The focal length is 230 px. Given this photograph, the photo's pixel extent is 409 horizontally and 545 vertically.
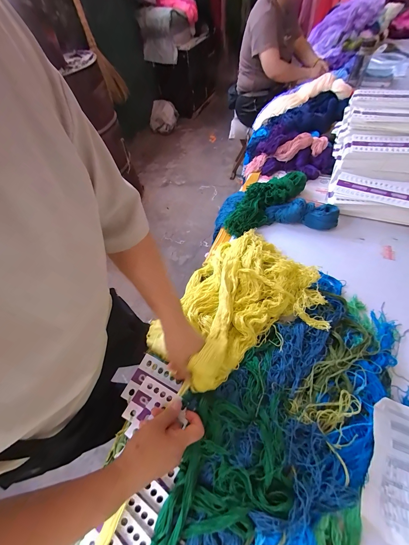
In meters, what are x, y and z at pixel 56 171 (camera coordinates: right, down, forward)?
(-0.127, -0.088, 0.198)

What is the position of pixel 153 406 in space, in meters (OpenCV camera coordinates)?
(-0.090, 0.237, 0.404)

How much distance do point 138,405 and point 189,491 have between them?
0.149 metres

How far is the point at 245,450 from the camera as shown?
1.180 ft

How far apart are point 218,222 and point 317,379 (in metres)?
0.548

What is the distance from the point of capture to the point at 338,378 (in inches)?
17.96

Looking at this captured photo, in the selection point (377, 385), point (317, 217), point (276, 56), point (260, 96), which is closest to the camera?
point (377, 385)

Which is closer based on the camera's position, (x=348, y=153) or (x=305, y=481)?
(x=305, y=481)

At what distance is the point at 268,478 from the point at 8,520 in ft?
1.040

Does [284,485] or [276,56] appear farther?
[276,56]

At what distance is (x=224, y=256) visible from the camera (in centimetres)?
62.7

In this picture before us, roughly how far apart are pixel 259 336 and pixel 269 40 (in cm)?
159.8

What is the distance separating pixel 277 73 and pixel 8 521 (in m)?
2.055

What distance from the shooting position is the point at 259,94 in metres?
1.579

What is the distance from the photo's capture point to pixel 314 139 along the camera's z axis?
0.915 metres

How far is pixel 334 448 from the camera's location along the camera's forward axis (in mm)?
384

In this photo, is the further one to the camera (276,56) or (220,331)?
(276,56)

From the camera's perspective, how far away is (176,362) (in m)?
0.403

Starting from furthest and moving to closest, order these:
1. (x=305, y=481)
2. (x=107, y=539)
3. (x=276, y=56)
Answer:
(x=276, y=56)
(x=305, y=481)
(x=107, y=539)

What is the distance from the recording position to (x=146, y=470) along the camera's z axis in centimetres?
29.7

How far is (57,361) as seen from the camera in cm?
21.1

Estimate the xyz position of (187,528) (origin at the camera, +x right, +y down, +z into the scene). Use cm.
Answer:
(-2.6, 37.9, 33.8)

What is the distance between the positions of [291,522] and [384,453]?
0.663ft
